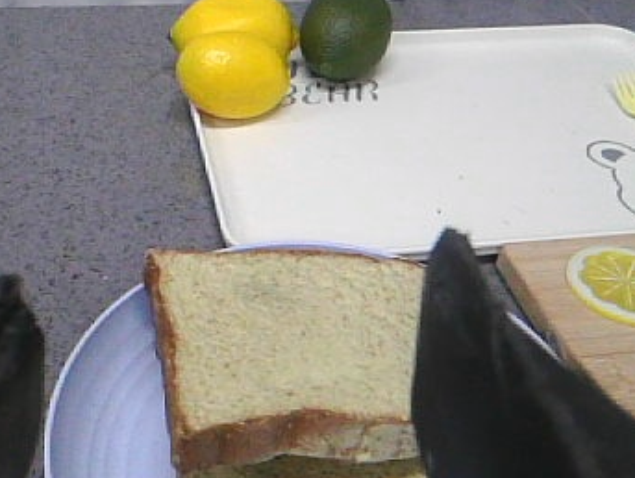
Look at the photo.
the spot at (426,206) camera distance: 550 millimetres
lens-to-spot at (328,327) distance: 381 millimetres
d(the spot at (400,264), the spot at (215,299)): 93 millimetres
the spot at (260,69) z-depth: 579 millimetres
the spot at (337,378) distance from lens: 356 millimetres
